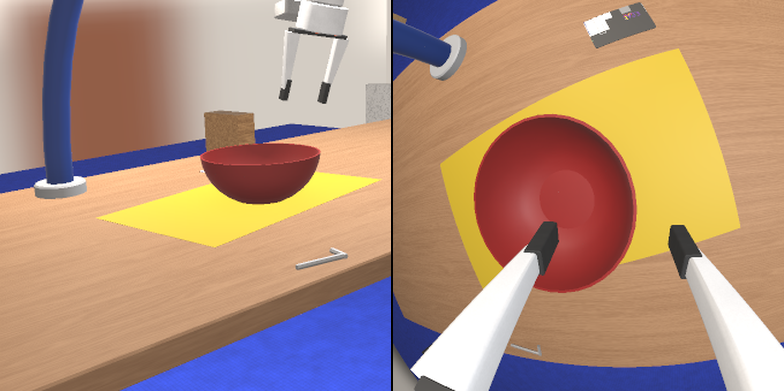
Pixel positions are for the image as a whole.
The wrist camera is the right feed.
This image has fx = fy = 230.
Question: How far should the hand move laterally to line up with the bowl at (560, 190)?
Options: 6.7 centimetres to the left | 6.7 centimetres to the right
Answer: 6.7 centimetres to the left

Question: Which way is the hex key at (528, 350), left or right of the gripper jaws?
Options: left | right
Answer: left

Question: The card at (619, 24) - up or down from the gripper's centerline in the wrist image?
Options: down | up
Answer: up

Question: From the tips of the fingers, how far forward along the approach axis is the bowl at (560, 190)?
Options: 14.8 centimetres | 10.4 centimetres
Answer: 14.8 centimetres

